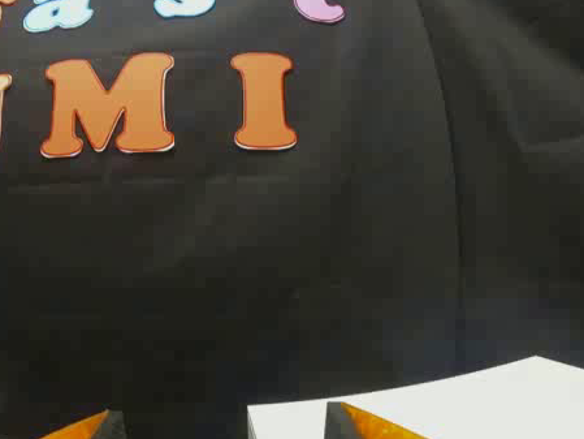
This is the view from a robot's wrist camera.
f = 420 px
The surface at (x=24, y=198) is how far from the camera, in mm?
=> 985 mm
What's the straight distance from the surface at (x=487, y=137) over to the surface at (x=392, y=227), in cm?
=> 39.5 cm
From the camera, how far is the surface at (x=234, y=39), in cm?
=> 104.8 cm
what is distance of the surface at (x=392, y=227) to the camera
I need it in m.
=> 1.074 m
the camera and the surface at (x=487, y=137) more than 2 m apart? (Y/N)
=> N
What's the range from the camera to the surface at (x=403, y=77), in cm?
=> 110.4 cm
